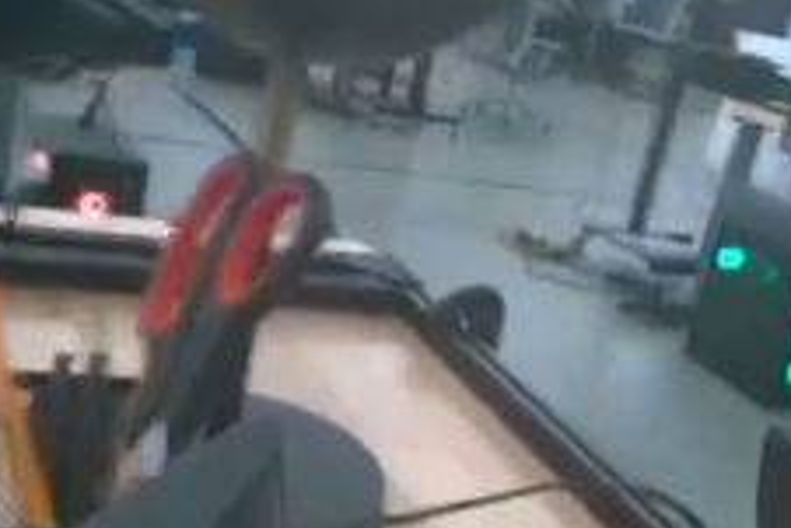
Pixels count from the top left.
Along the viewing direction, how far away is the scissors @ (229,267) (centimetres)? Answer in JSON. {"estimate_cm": 34.7}
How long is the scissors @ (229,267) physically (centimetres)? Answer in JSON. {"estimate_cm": 9.8}
